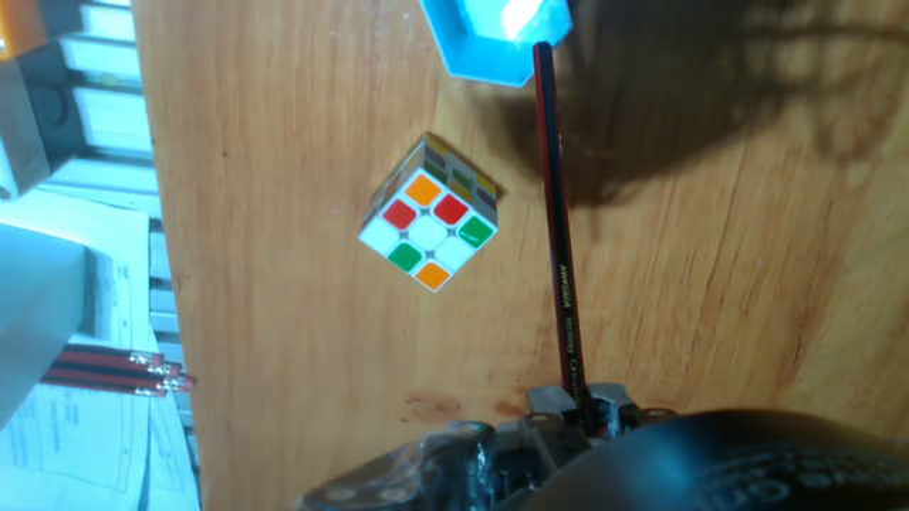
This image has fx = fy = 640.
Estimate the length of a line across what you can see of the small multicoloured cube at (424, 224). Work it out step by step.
Actual size ≈ 7.2 cm
Opposite edges: (393, 263), (471, 169)
Size in the image = √((471 − 393)² + (263 − 169)²) = 122 px
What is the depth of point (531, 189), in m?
0.391
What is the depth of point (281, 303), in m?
0.437
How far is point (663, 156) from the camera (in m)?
0.380
